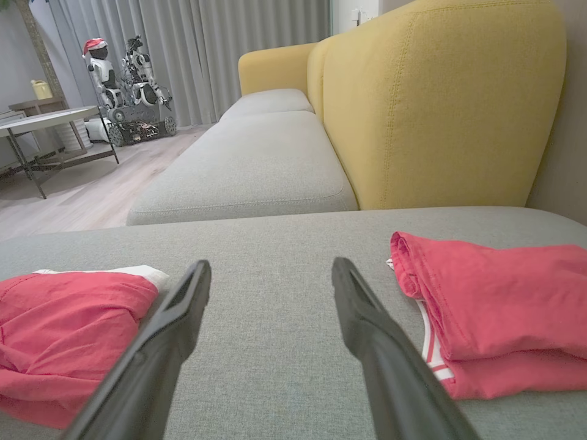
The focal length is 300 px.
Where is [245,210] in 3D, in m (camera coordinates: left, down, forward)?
(0.108, -0.021, 0.669)

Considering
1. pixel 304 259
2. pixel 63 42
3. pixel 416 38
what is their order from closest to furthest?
pixel 304 259 < pixel 416 38 < pixel 63 42

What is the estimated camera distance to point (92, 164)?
2.506 m

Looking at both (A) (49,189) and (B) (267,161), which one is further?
(A) (49,189)

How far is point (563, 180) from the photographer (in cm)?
55.2

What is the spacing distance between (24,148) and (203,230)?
9.316 feet

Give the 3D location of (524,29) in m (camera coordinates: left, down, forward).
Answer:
(-0.351, -0.290, 0.493)

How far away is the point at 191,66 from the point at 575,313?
154.89 inches

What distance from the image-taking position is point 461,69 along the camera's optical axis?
0.507m

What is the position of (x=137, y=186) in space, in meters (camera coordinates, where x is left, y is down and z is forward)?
(1.003, -0.216, 1.876)

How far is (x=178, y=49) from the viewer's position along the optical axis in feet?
11.041

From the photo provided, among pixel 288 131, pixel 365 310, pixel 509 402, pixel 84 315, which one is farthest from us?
pixel 288 131

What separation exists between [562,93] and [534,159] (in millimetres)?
113

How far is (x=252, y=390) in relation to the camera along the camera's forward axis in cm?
23.0

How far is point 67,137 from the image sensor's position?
2.867m

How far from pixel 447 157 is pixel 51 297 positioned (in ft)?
2.031

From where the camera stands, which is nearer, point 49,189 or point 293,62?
point 49,189

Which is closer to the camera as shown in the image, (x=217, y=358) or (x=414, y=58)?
(x=217, y=358)

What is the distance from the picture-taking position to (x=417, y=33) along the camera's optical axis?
50.9 centimetres

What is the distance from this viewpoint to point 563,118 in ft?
1.794

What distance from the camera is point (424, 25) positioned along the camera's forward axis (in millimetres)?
505

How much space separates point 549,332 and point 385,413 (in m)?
0.248

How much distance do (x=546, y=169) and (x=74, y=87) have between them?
4256mm
